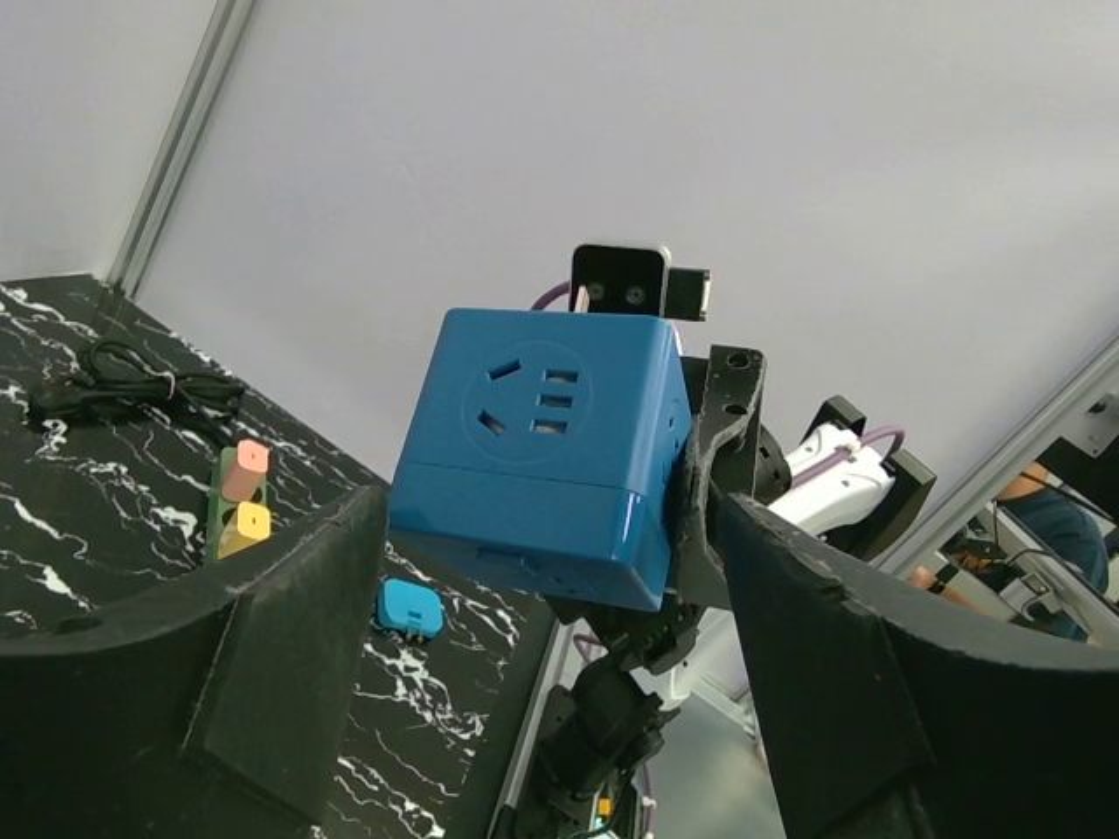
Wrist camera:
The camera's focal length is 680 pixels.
Prompt: Tell me the coordinates of the green power strip in the camera's frame of reference, where the axes are x right, y down, z forward, in cm.
Response: [-31.9, 7.7, 63.8]

